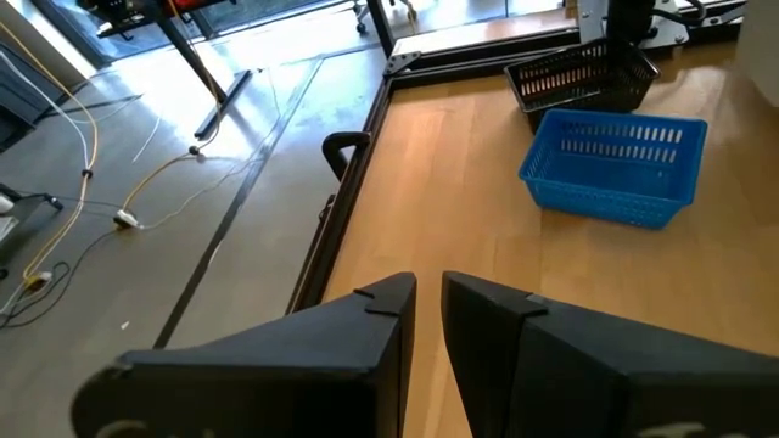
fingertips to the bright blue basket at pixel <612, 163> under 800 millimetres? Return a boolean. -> true
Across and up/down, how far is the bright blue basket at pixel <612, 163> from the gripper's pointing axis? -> 251 millimetres right; 36 millimetres down
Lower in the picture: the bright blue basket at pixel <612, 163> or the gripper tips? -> the gripper tips
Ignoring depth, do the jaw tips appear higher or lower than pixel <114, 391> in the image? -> higher
